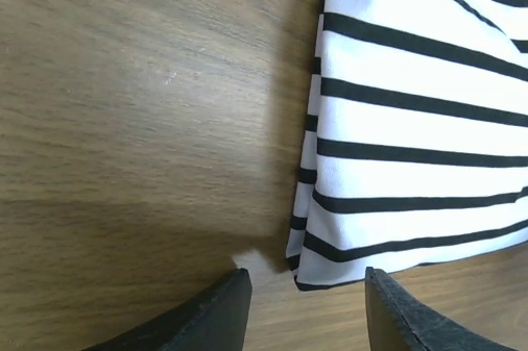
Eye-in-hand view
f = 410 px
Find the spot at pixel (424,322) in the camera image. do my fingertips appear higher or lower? higher
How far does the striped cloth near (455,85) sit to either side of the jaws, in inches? 2.3 right
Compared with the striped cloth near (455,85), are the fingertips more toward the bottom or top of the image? bottom
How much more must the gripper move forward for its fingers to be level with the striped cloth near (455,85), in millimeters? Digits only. 62
